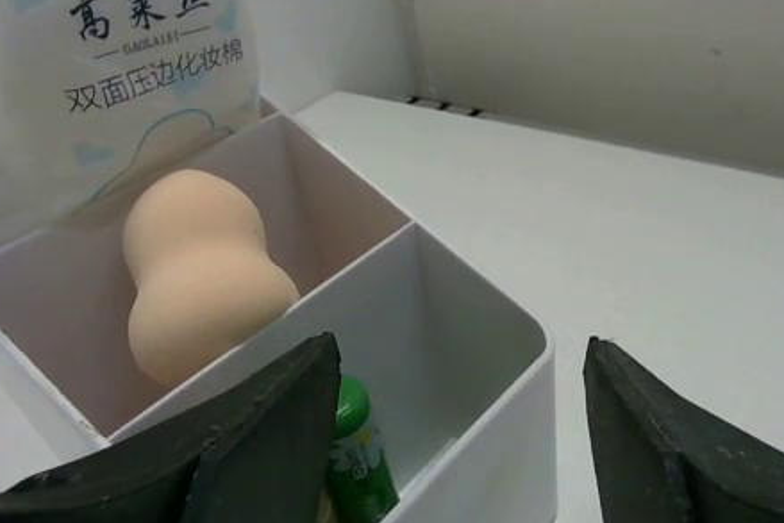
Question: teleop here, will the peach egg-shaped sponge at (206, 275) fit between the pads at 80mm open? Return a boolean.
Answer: true

